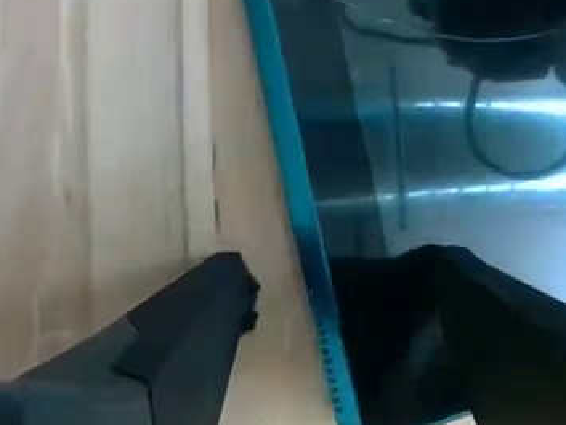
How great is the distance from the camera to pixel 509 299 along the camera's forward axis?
0.251 ft

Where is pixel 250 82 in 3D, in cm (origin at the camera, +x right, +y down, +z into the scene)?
(-0.6, -2.6, 10.3)

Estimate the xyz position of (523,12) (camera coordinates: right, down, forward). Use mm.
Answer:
(56, -46, 116)

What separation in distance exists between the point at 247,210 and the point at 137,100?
0.096 ft

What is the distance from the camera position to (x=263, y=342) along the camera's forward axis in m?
0.104

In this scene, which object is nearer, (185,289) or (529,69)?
(185,289)

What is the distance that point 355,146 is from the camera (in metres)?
0.107

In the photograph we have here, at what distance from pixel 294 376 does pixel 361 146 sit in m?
0.048

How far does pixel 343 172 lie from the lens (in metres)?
0.106

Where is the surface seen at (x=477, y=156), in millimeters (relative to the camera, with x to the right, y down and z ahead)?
(43, -12, 113)

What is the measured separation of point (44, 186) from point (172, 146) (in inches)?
0.92

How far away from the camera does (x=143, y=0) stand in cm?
9.8

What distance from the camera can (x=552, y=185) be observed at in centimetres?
11.8

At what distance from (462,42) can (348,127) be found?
33 millimetres

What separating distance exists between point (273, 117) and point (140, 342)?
0.177ft

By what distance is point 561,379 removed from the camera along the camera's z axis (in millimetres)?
64

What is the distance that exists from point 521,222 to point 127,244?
8.5cm

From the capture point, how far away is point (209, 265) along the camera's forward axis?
91mm

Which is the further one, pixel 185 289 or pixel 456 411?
pixel 456 411

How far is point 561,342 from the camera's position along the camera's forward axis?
6.4 centimetres
